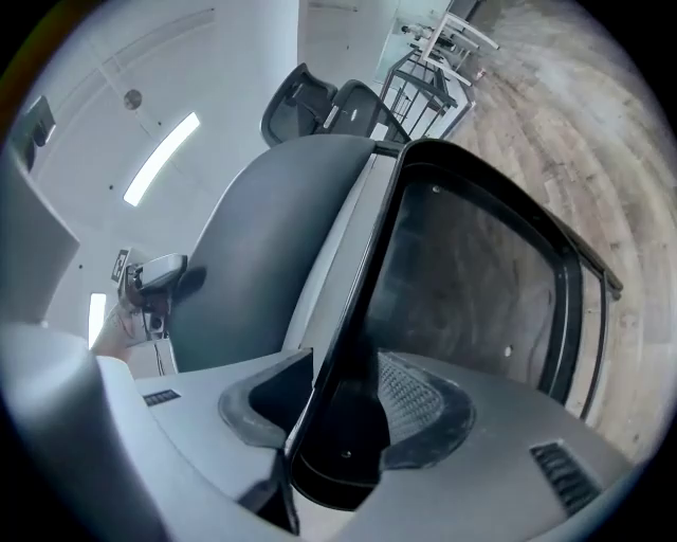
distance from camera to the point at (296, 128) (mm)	374
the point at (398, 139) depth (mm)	541
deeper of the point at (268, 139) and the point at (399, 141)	point at (399, 141)
